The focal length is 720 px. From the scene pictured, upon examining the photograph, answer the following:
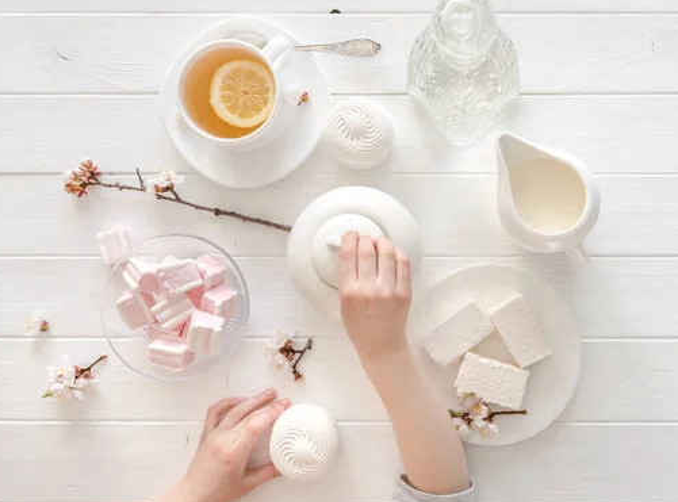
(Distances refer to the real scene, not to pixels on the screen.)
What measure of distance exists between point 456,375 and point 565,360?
0.13 m

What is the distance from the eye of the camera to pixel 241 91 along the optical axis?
85 centimetres

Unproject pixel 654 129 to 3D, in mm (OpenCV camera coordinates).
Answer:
(400, -154, 917)

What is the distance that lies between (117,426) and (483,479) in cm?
48

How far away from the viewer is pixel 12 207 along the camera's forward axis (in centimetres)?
95

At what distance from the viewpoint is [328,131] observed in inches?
34.4

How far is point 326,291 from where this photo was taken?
2.67 ft

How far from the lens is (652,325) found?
914 mm

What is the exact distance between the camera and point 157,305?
84cm

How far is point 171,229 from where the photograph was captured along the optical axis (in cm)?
94

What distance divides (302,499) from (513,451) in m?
0.28

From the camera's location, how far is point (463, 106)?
86cm

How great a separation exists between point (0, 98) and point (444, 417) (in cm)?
71

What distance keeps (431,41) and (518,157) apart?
0.55 feet

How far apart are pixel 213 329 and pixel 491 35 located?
0.46m

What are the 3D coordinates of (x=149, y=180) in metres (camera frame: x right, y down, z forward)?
(-0.24, -0.09, 0.92)

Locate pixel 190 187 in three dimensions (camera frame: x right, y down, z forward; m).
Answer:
(-0.19, -0.08, 0.93)

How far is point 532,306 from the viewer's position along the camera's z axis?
2.92 feet
